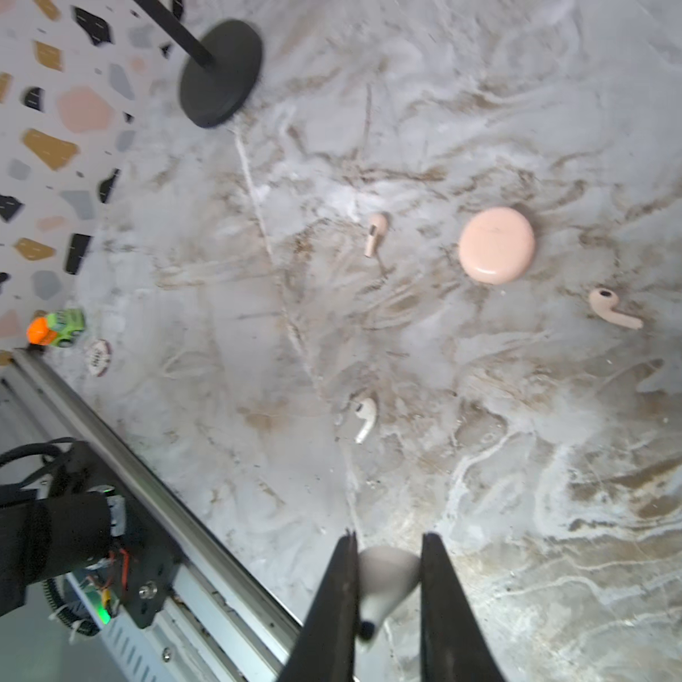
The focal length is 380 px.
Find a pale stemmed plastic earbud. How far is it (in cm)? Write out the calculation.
Position in the image: (604, 299)
Edges: (592, 290), (630, 328)
Size in pixels = √((630 - 592)² + (328 - 290)²) = 54 px
Real size ≈ 3.1 cm
Depth = focal length × real size / size in pixels = 380 × 3.1 / 54 = 21.8 cm
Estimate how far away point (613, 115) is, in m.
0.254
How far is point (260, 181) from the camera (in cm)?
38.2
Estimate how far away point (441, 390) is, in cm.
26.9
